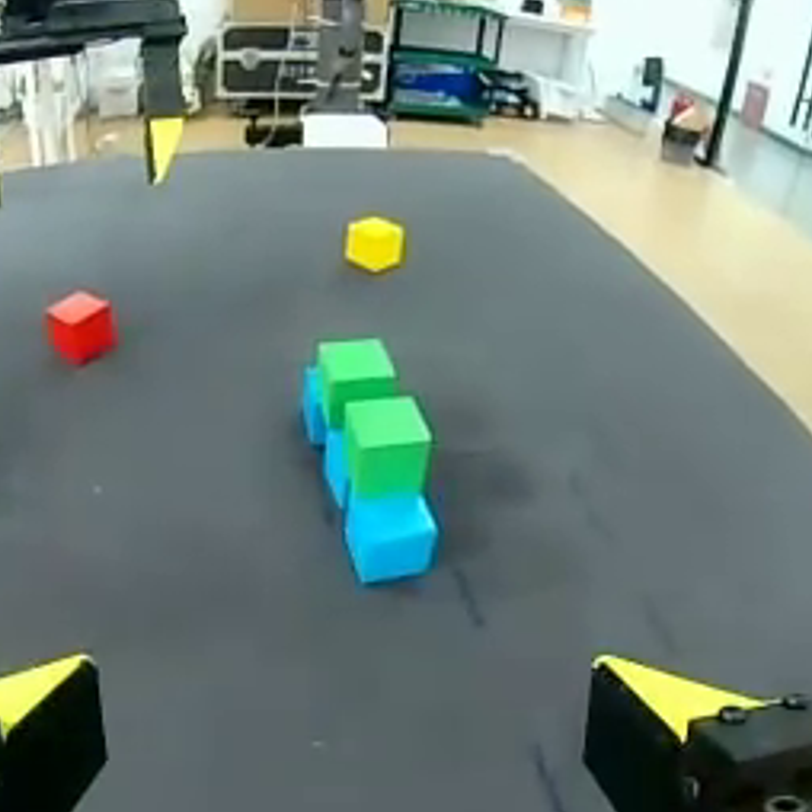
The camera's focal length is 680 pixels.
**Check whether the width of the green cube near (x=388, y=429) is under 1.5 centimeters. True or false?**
false

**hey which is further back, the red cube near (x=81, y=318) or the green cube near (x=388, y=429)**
It's the red cube.

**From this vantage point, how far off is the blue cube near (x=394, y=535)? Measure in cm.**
Somewhere near 27.1 centimeters.

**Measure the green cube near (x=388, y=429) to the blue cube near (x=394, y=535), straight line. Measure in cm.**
4.3 centimeters or so.

